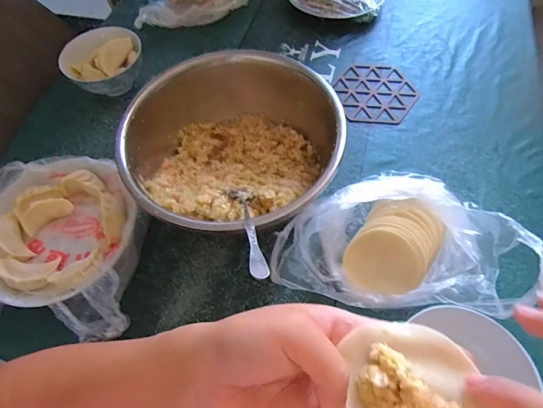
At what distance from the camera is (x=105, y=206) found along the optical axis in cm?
43.6

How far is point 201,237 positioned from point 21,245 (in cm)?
22.6

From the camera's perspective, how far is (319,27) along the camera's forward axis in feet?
2.106

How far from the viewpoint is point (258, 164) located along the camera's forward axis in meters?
0.478

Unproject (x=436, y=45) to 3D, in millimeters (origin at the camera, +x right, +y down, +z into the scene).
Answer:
(288, -277, 610)

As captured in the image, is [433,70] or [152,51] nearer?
[433,70]

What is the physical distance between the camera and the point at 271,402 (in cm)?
18.9

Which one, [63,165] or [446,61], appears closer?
[63,165]

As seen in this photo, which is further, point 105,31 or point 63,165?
point 105,31

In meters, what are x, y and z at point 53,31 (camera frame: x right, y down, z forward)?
(-0.471, -0.372, 0.755)

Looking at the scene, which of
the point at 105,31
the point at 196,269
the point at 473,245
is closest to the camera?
the point at 473,245

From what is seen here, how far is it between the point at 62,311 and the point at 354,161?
0.401 metres

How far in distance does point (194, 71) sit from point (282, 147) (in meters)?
0.149

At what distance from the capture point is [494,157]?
0.486 meters

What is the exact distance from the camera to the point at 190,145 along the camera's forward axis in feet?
1.629

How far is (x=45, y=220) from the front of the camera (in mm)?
451

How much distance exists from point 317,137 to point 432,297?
264 millimetres

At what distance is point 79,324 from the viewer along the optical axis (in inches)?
14.85

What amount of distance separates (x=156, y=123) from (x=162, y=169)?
0.062 meters

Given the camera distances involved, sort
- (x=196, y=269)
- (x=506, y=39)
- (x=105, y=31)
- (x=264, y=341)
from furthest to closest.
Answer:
(x=506, y=39)
(x=105, y=31)
(x=196, y=269)
(x=264, y=341)

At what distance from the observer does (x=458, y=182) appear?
46.9cm

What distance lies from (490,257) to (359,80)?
34.5 centimetres

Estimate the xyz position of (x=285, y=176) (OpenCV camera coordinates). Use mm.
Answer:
(18, -37, 460)
